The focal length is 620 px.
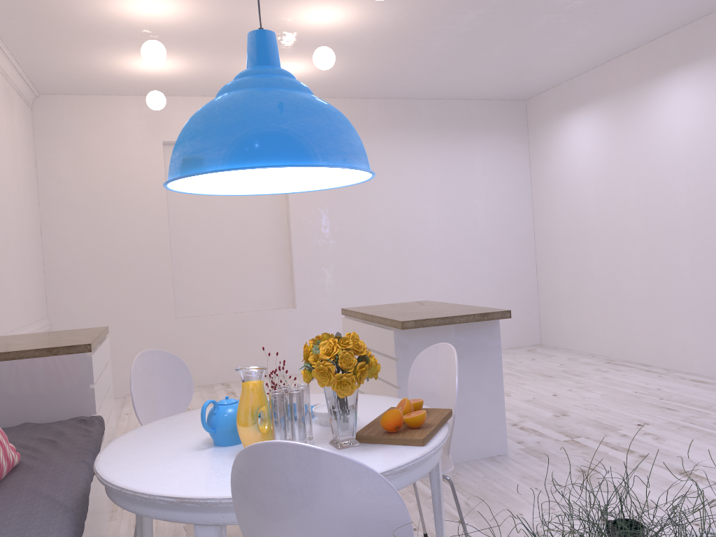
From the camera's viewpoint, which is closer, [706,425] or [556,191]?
[706,425]

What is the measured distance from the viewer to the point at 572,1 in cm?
448

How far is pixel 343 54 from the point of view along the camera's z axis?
17.4 feet

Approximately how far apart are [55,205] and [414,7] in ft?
12.5

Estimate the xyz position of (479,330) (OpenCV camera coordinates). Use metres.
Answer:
(0.69, 0.35, 3.53)

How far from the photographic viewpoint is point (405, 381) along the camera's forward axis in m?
3.40

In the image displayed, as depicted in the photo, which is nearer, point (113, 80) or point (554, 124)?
point (113, 80)

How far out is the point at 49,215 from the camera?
5870mm

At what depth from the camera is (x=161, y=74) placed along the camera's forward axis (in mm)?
5510

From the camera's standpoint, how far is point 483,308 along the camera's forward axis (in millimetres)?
3680

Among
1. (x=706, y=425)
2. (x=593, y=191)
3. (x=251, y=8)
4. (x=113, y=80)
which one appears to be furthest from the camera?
(x=593, y=191)

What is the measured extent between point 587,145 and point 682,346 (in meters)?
2.24

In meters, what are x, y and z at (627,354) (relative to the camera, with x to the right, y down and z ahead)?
(2.64, 0.85, 6.07)

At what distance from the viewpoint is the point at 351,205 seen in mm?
6758

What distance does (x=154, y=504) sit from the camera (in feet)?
5.25

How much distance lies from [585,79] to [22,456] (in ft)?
19.7

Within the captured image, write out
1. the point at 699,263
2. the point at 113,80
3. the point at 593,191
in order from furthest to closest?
the point at 593,191 > the point at 113,80 > the point at 699,263

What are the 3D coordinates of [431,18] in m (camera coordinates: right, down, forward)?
(0.55, -1.86, 4.62)

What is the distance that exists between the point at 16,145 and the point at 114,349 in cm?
208

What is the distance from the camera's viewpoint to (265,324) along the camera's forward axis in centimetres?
647

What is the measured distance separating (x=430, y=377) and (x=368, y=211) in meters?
4.48

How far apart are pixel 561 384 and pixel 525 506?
2611 millimetres

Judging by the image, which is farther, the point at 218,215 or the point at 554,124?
the point at 554,124
